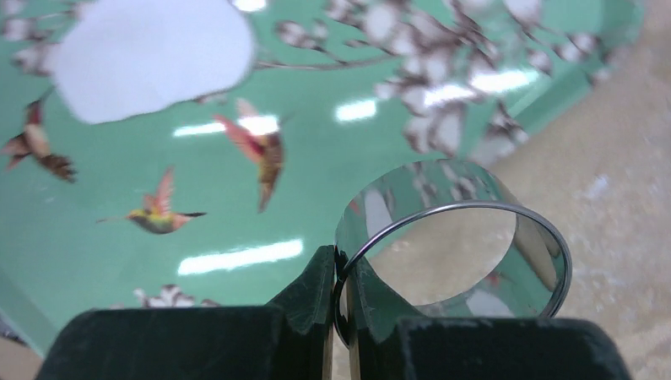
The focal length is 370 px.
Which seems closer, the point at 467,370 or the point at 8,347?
the point at 467,370

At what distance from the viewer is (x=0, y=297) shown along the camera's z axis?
28.3 centimetres

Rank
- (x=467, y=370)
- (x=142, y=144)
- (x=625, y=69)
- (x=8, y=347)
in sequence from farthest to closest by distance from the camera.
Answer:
(x=8, y=347) → (x=142, y=144) → (x=625, y=69) → (x=467, y=370)

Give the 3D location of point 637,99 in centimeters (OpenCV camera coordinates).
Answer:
(16.5, -5.0, 19.3)

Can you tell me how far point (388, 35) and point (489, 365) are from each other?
0.670ft

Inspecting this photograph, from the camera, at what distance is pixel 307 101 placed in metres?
0.22

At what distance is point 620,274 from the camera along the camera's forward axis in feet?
0.70

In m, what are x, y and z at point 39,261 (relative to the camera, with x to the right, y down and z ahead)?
(-0.226, 0.055, 0.283)

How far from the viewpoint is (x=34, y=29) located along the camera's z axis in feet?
0.81

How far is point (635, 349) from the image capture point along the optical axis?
22.1 centimetres

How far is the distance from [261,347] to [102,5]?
0.28 m

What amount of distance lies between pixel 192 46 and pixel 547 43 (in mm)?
204

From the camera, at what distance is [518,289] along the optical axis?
14.3 centimetres

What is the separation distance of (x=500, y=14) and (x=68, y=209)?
0.31 m

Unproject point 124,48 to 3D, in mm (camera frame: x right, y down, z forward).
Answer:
(-133, -89, 234)

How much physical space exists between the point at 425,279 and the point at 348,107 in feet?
0.40

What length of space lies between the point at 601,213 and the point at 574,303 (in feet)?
0.20

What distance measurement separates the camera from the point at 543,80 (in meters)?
0.20

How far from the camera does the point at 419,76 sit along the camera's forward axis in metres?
0.21

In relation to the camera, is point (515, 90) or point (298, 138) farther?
point (298, 138)

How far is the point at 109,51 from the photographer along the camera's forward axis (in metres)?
0.24

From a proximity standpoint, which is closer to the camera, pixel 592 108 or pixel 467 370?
pixel 467 370

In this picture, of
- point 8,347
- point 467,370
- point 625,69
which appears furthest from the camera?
point 8,347
